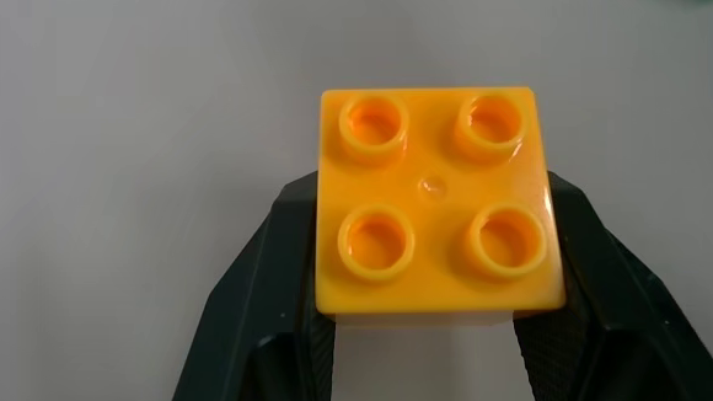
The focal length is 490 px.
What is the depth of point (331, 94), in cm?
7.6
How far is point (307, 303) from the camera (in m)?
0.07
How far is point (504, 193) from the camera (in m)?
0.07
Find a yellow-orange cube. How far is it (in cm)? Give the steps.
Pixel: (434, 202)
Edge pixels: (317, 205), (549, 195)
Size in pixels = √((549 - 317)² + (205 - 195)²) = 232 px
Real size ≈ 3.4 cm
Depth = focal length × real size / size in pixels = 490 × 3.4 / 232 = 7.2 cm
